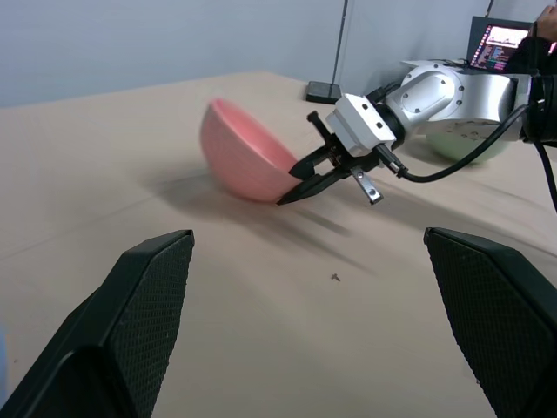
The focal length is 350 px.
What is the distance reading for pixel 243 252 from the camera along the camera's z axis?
0.996 ft

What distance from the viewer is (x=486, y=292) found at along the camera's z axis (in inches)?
2.86

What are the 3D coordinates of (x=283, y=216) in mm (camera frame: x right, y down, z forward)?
(5, 6, 355)

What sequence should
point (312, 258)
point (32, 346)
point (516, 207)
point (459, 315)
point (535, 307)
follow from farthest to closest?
point (516, 207) > point (312, 258) > point (32, 346) > point (459, 315) > point (535, 307)

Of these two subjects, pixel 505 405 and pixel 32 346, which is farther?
pixel 32 346

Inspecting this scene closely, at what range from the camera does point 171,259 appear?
0.084 meters

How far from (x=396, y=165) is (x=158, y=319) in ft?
0.839

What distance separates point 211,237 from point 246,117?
153 millimetres

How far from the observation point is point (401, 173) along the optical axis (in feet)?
0.963

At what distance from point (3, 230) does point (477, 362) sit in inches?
14.78

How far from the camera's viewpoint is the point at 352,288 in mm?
278

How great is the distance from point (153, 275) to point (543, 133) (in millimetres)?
342

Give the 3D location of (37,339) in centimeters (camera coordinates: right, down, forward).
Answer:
(-15.7, 8.4, 22.1)

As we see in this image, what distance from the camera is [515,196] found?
44.2cm

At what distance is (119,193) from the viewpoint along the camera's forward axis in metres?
0.371

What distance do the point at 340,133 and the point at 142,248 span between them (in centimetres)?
25.3

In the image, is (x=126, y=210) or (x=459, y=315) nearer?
(x=459, y=315)

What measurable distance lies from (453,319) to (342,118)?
24.0cm

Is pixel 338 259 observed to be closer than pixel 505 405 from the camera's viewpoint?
No

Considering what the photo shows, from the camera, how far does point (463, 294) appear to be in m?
0.081

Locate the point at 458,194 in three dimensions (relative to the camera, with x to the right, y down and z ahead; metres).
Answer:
(0.227, -0.020, 0.430)

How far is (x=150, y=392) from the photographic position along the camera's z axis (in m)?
0.069

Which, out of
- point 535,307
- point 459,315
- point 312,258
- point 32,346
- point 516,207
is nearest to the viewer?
point 535,307
